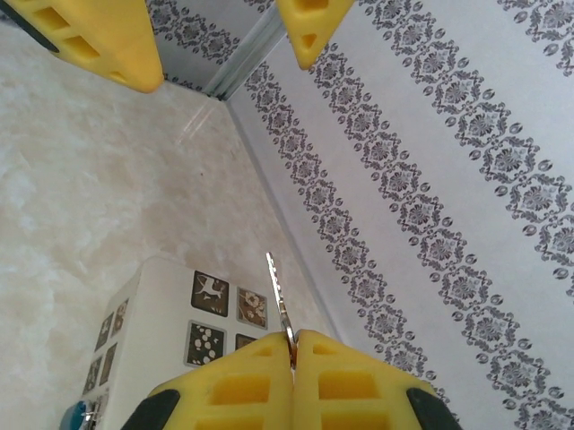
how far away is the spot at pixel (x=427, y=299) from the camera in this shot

Estimated at 51.3 centimetres.

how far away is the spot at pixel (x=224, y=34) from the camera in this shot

Estimated at 67.1 centimetres.

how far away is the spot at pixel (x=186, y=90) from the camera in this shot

Estimated at 64.6 centimetres.

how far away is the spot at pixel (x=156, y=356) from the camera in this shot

Estimated at 26.2 centimetres.

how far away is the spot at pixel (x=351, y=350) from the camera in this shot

Estimated at 7.9 centimetres.

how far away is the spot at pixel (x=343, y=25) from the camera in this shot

Estimated at 60.9 centimetres.

